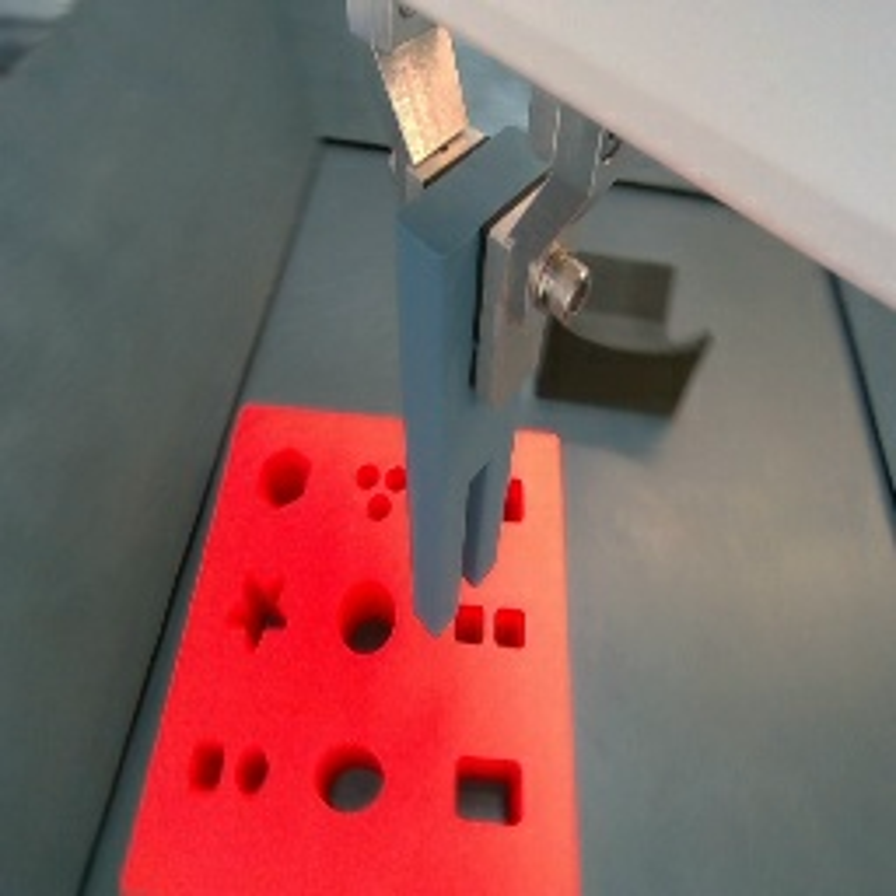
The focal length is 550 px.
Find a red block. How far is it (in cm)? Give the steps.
Location: (316, 736)
Edge pixels: (183, 650), (565, 650)
Span in pixels = 565 - 183 = 382 px
Actual span ~ 22.4 cm
Distance from the camera = focal length * actual span / span in pixels = 550 * 22.4 / 382 = 32.3 cm
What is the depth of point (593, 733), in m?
0.35
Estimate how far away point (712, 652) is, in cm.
37.7
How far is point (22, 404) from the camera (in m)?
0.32
